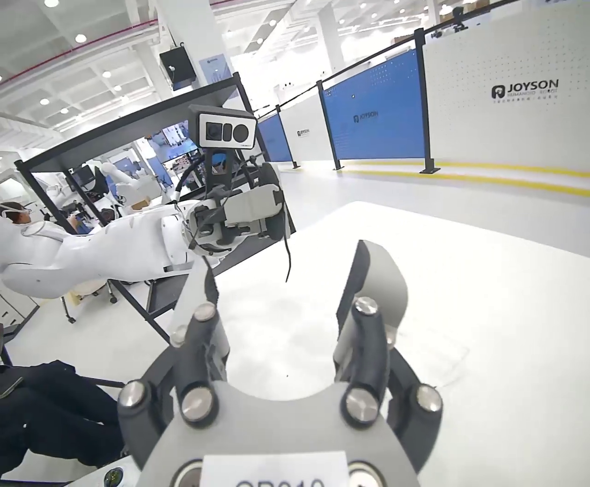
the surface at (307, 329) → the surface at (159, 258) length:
24.5 cm
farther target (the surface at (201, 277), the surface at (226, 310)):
the surface at (226, 310)
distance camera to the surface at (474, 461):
17.4 cm
